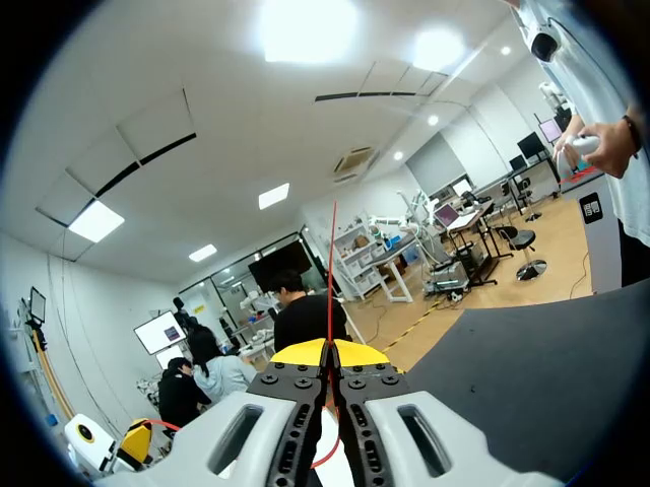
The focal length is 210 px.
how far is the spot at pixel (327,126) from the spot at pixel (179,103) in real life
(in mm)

1886 millimeters.

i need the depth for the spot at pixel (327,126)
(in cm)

247.2 centimeters.

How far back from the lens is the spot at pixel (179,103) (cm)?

101.9 centimeters.

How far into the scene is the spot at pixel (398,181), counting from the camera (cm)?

537.2 centimeters.

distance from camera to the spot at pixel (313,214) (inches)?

195.8 inches.

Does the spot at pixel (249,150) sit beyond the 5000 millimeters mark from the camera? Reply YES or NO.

NO.

